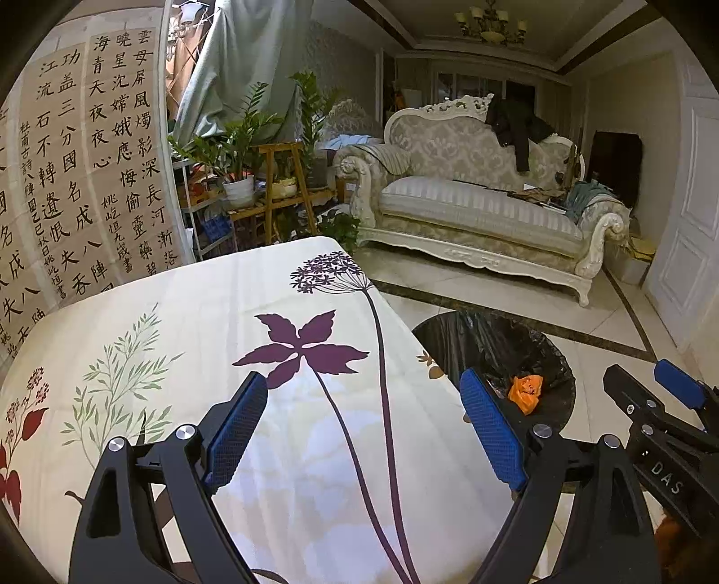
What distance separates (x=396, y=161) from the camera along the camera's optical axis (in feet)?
5.675

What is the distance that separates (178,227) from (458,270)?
1.554 meters

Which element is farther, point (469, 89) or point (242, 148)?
point (469, 89)

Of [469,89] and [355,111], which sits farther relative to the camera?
[469,89]

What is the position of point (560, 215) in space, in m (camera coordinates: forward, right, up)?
(1.237, 1.140, 0.499)

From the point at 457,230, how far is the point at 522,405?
4.400 ft

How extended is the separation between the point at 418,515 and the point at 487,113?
231.3 centimetres

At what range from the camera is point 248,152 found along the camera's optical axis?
115.6cm

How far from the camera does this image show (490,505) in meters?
0.146

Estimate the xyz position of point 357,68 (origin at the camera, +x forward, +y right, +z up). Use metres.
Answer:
(3.028, -0.086, 3.513)

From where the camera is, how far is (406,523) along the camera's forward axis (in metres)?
0.143

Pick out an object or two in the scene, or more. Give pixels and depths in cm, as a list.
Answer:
- flowered tablecloth (225, 315): 32.6 cm

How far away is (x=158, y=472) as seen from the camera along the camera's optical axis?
0.052 meters

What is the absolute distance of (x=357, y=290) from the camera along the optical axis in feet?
1.204

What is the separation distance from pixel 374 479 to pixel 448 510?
61 mm

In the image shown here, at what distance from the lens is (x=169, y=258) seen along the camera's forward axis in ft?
3.039

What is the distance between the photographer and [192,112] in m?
0.879
